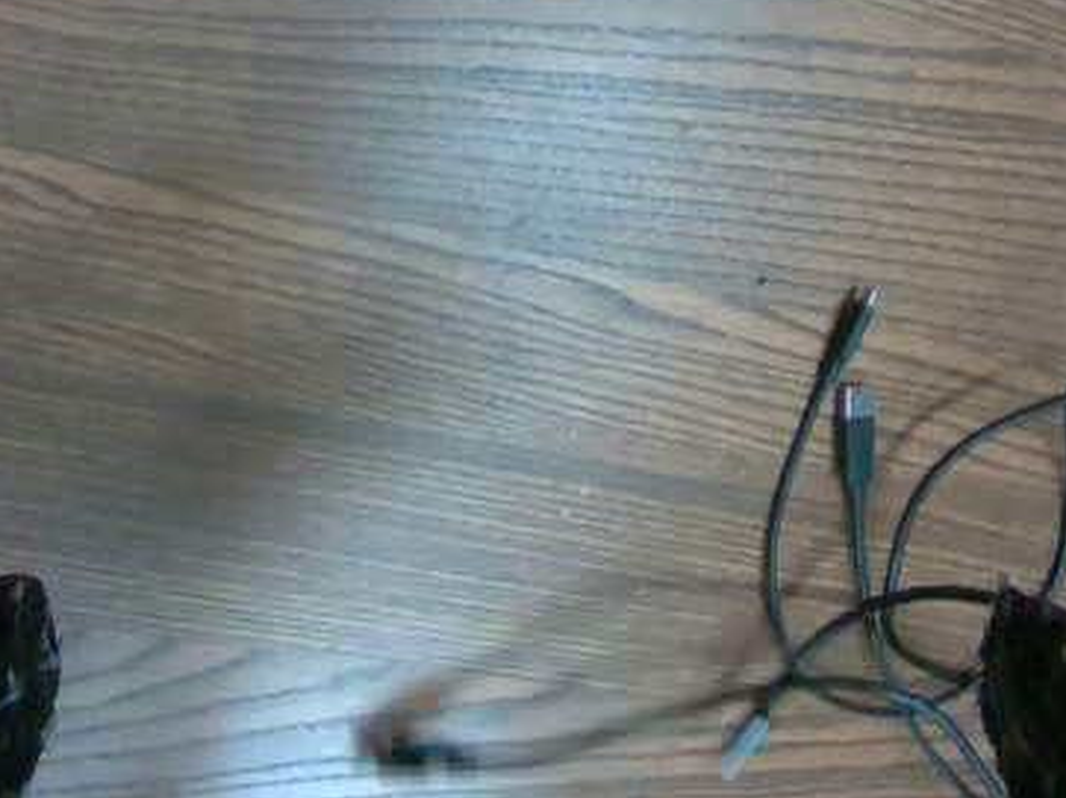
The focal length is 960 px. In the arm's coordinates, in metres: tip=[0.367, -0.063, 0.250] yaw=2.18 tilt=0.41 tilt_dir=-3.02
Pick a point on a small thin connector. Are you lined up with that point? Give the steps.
Small thin connector: at (746, 737)
Where the gripper would land: (389, 324)
Gap right in the picture ~ 0.146 m
Gap up in the picture ~ -0.175 m
Picture right, in the arm's axes = (cos(yaw), sin(yaw)) = (cos(2.18), sin(2.18)) = (-0.572, 0.820)
Picture up, in the arm's axes = (-sin(yaw), cos(yaw)) = (-0.820, -0.572)
Move = gap right * picture right + gap up * picture up = 0.146 * (-0.572, 0.820) + (-0.175) * (-0.820, -0.572) = (0.060, 0.220) m
Goal = tip + move = (0.367, -0.063) + (0.060, 0.220) = (0.427, 0.157) m
Distance to move = sqrt(0.060**2 + 0.220**2) = 0.228 m
Lined up (within 0.02 m)? 0.228 >= 0.02, so no
